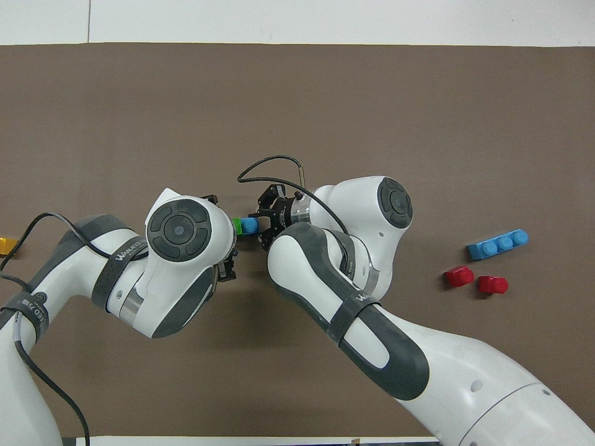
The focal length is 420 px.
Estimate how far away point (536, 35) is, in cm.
90.9
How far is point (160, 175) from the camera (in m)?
0.877
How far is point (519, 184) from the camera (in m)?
0.871
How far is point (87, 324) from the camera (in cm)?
83.3
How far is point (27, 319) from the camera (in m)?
0.425
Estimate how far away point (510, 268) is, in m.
0.845
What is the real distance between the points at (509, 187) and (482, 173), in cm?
6.1
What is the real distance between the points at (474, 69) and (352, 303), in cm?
69.2
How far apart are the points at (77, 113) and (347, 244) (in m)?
0.652
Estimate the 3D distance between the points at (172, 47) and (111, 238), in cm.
55.8
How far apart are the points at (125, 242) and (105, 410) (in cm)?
48.3
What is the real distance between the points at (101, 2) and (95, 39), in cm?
8.5
